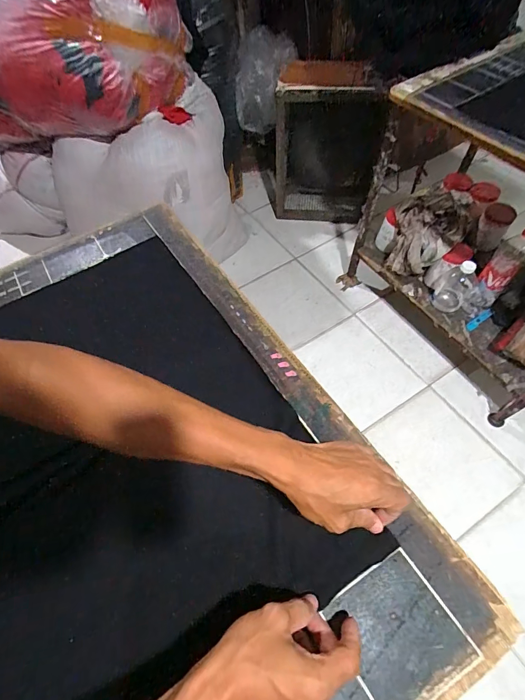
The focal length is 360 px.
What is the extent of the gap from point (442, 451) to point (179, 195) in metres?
1.25

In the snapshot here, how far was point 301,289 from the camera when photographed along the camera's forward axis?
62.79 inches

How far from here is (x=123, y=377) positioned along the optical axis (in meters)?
0.31

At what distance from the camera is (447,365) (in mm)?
1423

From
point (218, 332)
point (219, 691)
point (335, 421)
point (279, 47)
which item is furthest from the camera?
point (279, 47)

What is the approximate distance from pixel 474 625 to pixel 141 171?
1.45 meters

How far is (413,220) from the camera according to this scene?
128.5cm

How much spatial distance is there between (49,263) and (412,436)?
3.867 feet

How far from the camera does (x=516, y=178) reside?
1859mm

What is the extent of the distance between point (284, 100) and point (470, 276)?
3.273 feet

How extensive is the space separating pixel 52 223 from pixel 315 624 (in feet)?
6.60

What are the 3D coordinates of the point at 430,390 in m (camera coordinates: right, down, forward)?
(0.612, 0.154, 1.370)

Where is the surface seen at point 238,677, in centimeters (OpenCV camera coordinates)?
(-1.7, 23.8, 25.6)

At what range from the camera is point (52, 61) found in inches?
44.03

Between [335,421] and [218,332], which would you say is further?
[218,332]

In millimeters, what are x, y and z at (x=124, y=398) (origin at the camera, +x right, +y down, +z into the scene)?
(-118, 42, 303)

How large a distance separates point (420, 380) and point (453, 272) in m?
0.40

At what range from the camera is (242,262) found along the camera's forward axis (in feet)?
5.68

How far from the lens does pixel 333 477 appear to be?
0.33 meters

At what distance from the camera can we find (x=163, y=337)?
54.5 centimetres

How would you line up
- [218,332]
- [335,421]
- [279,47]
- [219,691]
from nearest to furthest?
[219,691], [335,421], [218,332], [279,47]

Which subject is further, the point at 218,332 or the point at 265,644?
the point at 218,332
